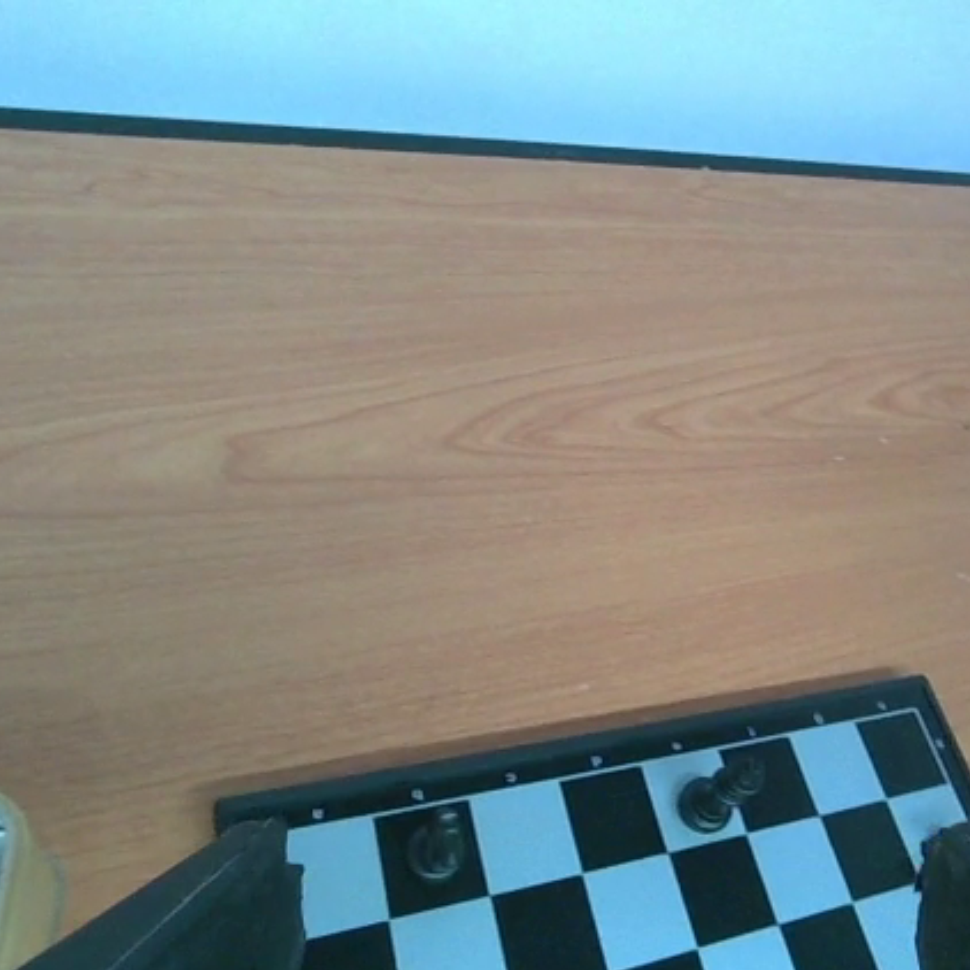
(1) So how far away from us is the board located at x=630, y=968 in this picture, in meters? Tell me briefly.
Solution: The board located at x=630, y=968 sits 0.282 m from the camera.
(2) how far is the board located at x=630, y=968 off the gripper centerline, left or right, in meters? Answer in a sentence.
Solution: Compared with the fingertips, the board located at x=630, y=968 sits off to the side by 0.007 m to the right.
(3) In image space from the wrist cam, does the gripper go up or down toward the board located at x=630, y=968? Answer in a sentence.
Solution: To face the board located at x=630, y=968 head-on, the arm should shift in its camera frame down.
